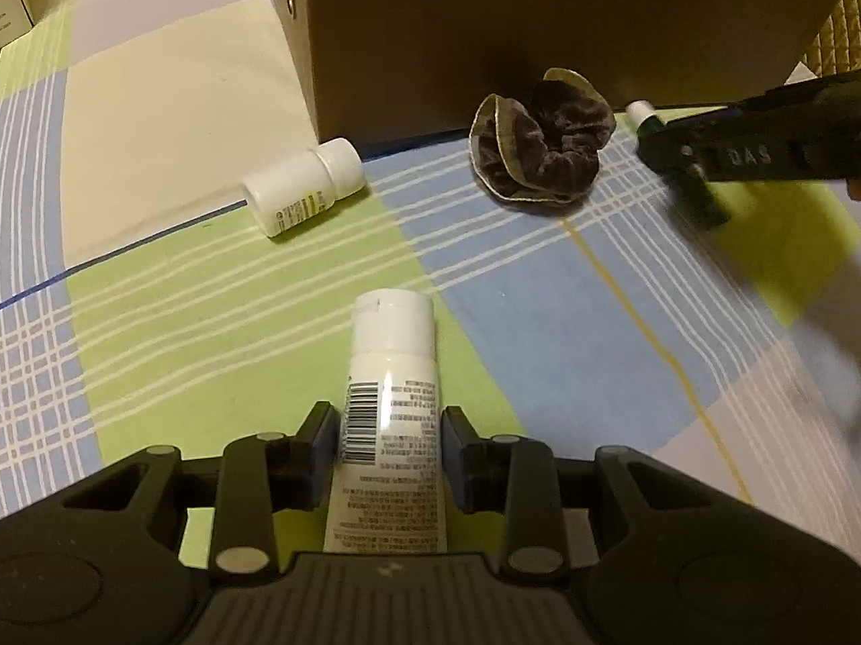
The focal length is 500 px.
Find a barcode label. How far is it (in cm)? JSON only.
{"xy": [363, 397], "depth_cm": 14.4}
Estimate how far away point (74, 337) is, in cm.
17.7
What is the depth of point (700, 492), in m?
0.068
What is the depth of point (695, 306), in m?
0.194
